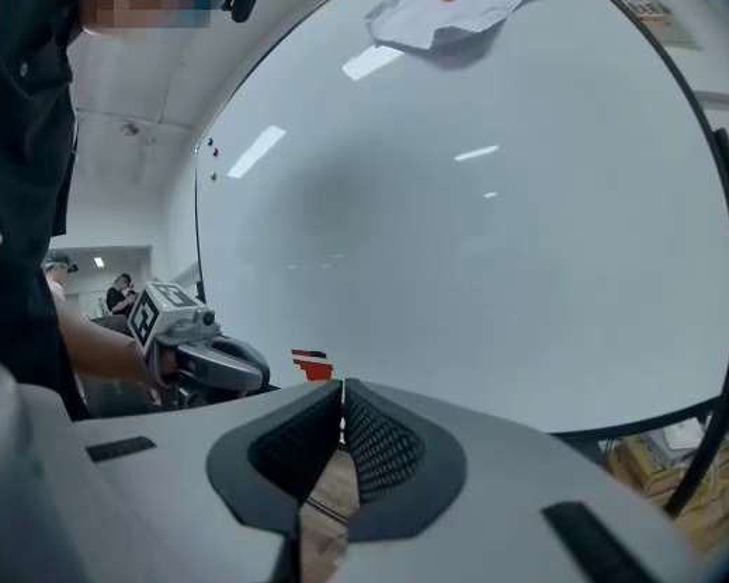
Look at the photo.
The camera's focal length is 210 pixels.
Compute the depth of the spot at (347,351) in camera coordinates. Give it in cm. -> Around 33.8 centimetres.
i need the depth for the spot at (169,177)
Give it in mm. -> Around 2222 millimetres.
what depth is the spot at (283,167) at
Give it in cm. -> Around 35.8 centimetres.
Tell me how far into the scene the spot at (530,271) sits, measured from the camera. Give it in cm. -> Around 19.4 centimetres.
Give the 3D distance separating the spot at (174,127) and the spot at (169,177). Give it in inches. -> Around 37.8 inches.
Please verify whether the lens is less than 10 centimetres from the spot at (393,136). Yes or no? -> No.
